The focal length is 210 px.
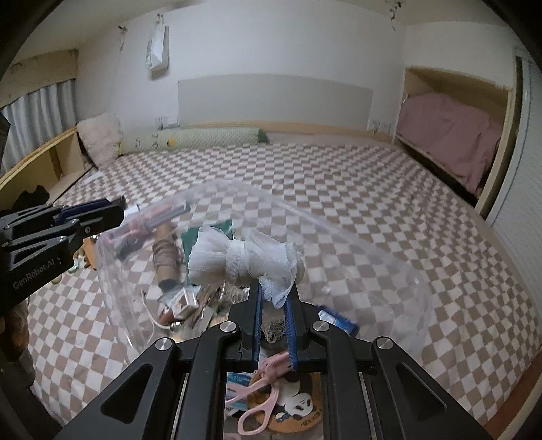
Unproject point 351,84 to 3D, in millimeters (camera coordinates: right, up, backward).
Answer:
(469, 884, -950)

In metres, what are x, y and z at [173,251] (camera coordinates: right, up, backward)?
(-0.223, -0.043, -0.430)

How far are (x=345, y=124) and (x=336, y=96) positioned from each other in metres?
0.195

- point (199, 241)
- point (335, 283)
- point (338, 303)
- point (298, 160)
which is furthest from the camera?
point (298, 160)

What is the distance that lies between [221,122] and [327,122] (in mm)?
645

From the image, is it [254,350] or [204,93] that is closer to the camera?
[254,350]

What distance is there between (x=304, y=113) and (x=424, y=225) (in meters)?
0.916

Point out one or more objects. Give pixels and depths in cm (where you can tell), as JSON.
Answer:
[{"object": "clear plastic container", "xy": [356, 237]}, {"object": "round panda coaster", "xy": [295, 406], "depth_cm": 17.0}, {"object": "checkered bed cover", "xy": [373, 176], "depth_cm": 80.2}]

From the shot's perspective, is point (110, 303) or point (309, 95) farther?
point (309, 95)

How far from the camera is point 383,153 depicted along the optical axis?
40.10 inches

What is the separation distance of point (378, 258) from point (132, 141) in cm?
137.1

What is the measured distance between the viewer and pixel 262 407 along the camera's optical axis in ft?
0.537

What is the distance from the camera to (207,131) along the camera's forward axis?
103.6 centimetres

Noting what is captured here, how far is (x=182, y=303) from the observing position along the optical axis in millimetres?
264

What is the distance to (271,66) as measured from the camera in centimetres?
88.8

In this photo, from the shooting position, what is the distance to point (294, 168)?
838 millimetres

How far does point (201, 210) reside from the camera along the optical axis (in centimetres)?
35.2

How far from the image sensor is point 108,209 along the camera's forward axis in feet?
0.411
